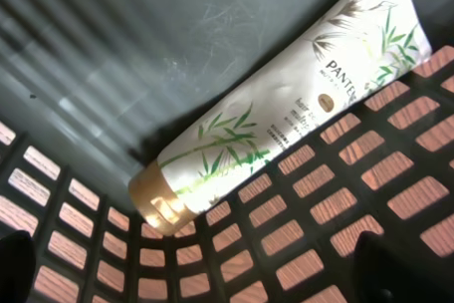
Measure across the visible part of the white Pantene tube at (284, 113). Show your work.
Physical span ≈ 20.9 cm
Edge pixels: (156, 227), (411, 1)
Span in the image = √((411 − 156)² + (227 − 1)²) = 341 px
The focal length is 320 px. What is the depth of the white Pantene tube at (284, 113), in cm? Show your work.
Depth = focal length × physical span / span in the image = 320 × 20.9 / 341 = 19.6 cm
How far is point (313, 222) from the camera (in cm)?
19.5
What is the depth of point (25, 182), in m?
0.186
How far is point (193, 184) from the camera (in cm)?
19.6
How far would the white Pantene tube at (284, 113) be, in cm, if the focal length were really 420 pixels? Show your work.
Depth = focal length × physical span / span in the image = 420 × 20.9 / 341 = 25.7 cm
